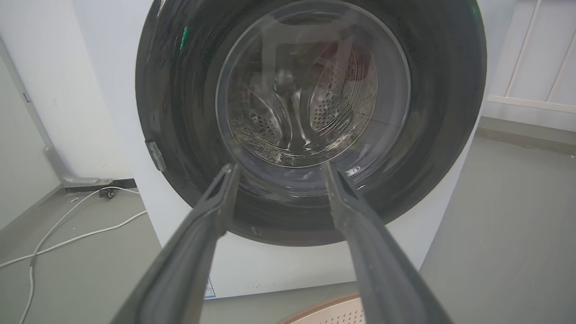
The spot at x=65, y=151 is how far from the camera?
91.7cm

Which object, the spot at x=51, y=224 or the spot at x=180, y=141, has more distance to the camera?
the spot at x=51, y=224

how far away is the spot at x=524, y=141 from the camera in this shot
125.4cm

Let me know the depth of the spot at x=220, y=157.
35.8cm

In the actual world, the spot at x=51, y=224 is how far from the spot at x=47, y=62?
61.9cm

